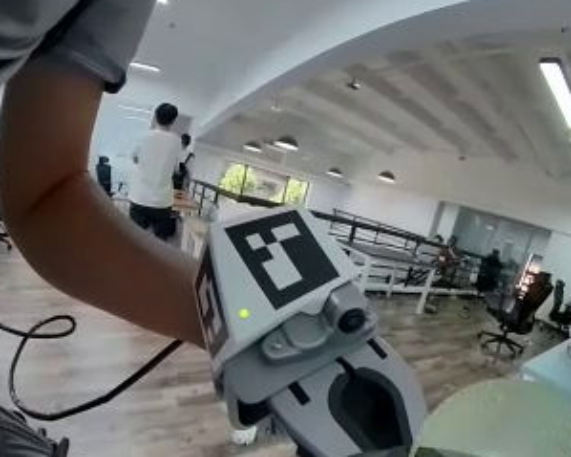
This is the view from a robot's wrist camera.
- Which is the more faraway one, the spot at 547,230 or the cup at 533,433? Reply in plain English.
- Measured from the camera, the farther of the spot at 547,230 and the cup at 533,433 is the spot at 547,230.
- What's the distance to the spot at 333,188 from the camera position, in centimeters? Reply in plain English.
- The distance from the camera to the spot at 333,188 is 566.2 centimeters.
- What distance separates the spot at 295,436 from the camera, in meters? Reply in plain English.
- The spot at 295,436 lies at roughly 0.127 meters from the camera.
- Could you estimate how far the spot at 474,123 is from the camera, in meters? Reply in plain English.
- The depth of the spot at 474,123 is 3.954 meters.
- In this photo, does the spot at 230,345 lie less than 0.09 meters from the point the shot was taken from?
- no
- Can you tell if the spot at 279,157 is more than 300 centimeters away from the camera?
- yes
